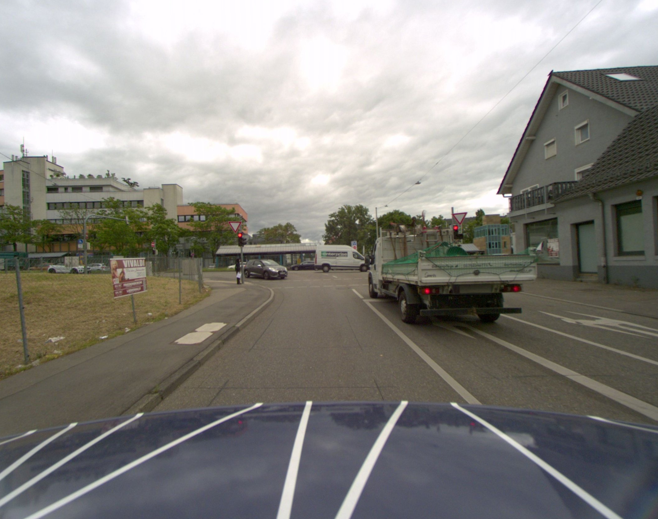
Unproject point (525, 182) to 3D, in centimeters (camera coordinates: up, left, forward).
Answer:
(551, -1391, 2131)

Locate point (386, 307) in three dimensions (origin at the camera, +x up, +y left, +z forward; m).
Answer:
(-1.62, -1.85, 9.60)

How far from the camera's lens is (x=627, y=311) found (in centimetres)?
805

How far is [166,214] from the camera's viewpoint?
52.5 meters

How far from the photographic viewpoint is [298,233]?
57.5 meters

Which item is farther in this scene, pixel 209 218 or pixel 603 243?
pixel 209 218

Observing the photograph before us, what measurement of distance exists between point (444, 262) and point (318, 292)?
647 centimetres

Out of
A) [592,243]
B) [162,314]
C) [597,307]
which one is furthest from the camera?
[592,243]

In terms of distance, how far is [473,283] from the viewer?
5.25 metres

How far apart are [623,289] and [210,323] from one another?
45.5 ft

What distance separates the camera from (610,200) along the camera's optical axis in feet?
36.0

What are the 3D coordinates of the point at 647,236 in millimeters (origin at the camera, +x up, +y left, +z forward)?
(735, -10245, 9949)

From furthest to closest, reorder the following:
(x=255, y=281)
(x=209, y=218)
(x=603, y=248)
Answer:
(x=209, y=218), (x=255, y=281), (x=603, y=248)

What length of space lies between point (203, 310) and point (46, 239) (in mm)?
65412

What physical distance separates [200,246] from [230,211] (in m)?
10.2

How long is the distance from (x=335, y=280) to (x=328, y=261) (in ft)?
26.1

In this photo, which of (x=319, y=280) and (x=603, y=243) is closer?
(x=603, y=243)

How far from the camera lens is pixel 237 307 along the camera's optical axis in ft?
29.9

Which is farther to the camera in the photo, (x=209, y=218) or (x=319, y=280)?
(x=209, y=218)

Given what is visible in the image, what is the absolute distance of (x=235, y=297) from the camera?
1135 cm

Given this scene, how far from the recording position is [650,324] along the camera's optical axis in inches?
271

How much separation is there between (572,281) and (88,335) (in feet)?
55.7

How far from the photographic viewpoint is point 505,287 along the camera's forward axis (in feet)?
17.3
